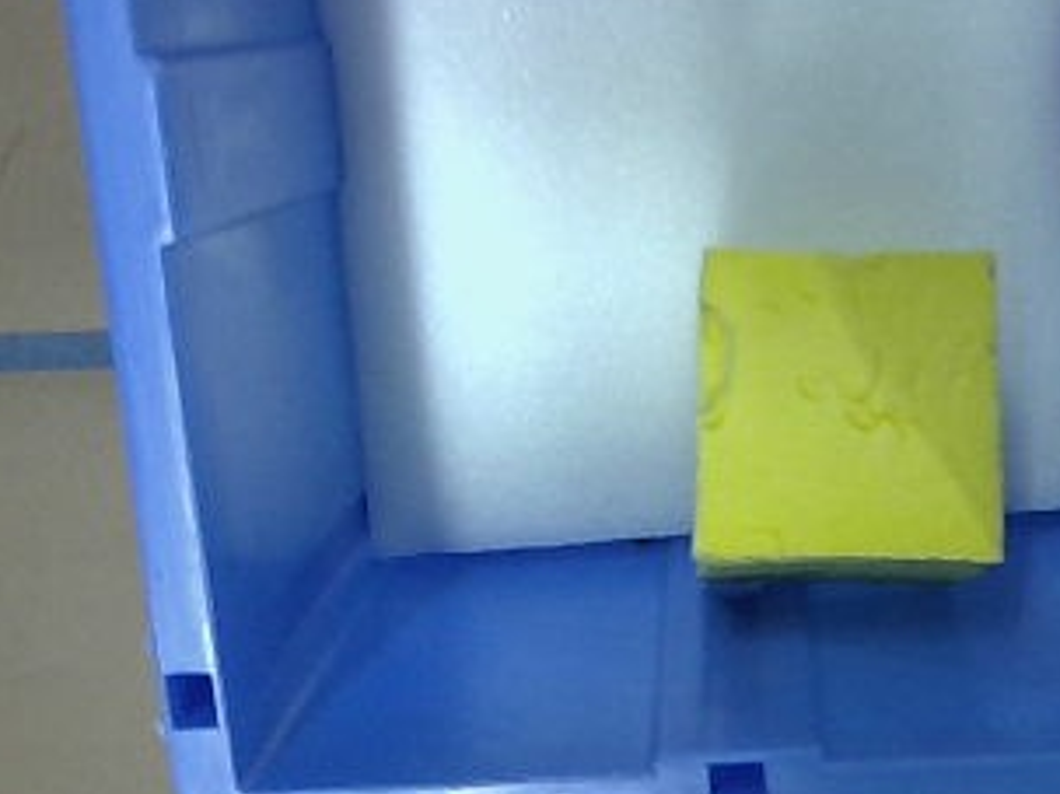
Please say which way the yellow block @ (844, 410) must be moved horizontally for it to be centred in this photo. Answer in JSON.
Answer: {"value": "left"}
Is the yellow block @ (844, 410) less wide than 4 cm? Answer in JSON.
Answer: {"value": false}
